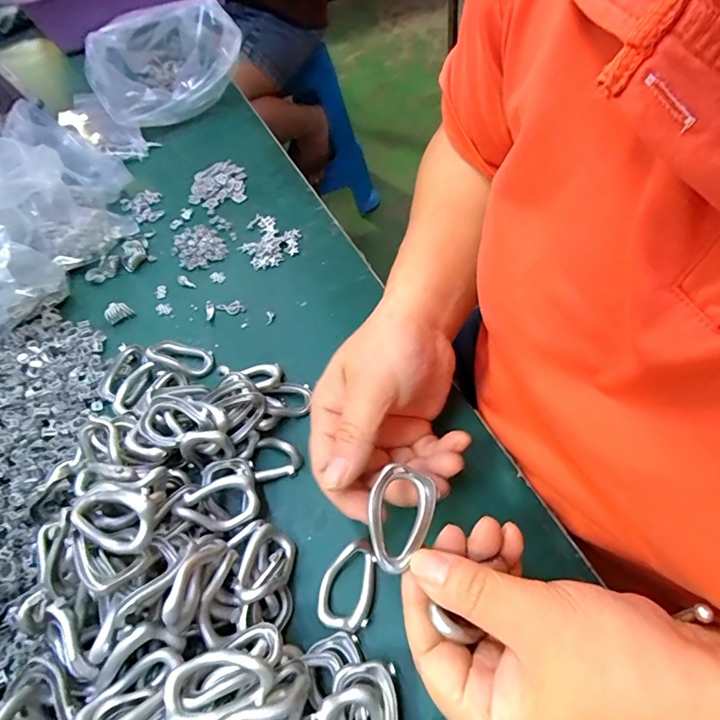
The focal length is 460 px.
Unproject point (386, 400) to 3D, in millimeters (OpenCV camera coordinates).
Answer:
(14, 20, 229)

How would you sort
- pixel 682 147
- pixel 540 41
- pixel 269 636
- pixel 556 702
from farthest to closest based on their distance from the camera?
pixel 269 636 > pixel 540 41 > pixel 556 702 > pixel 682 147

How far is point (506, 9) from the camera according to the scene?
0.632 ft

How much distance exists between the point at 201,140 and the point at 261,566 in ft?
1.512

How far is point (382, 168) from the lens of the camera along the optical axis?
60.81 inches

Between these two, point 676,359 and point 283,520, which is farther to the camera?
point 283,520

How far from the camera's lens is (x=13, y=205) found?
370 millimetres

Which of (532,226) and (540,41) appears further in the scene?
(532,226)

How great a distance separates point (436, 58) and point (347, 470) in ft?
6.442

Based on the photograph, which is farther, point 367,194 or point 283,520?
point 367,194

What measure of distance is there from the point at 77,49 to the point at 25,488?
0.638m

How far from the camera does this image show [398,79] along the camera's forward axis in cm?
174.5

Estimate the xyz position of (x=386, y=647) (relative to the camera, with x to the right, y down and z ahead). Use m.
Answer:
(0.015, 0.154, 0.245)

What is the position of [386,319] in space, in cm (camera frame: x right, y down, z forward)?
(1.5, -2.2, 25.0)

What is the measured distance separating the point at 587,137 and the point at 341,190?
125.1cm

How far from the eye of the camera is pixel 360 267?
39.0cm

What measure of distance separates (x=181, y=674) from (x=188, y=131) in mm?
526

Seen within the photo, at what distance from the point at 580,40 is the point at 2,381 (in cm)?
40.8

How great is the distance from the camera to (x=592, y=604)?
0.157 metres

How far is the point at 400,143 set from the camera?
62.46 inches

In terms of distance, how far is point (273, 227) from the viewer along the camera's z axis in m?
0.427

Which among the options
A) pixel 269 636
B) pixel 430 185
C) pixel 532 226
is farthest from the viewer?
pixel 430 185

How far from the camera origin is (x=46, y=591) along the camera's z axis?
0.242m
